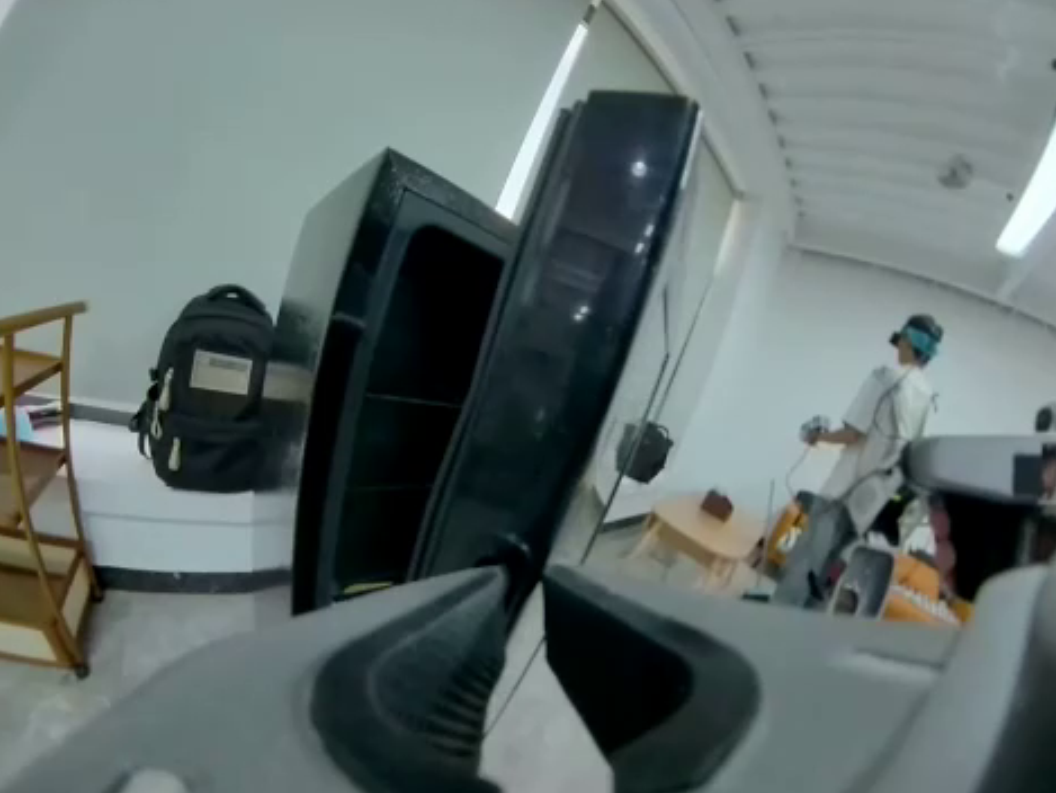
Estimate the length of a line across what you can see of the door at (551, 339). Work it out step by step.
Real span ≈ 4.4 cm
Edges: (492, 319), (624, 364)
Span in pixels = √((624 − 492)² + (364 − 319)²) = 139 px
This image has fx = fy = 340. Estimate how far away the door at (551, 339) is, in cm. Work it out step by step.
Distance from the camera = focal length × real span / span in pixels = 340 × 4.4 / 139 = 10.8 cm
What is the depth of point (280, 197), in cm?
73.4
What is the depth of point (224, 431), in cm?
67.7
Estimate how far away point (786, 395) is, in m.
2.628
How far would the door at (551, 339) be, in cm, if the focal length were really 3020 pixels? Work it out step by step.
Distance from the camera = focal length × real span / span in pixels = 3020 × 4.4 / 139 = 95.6 cm
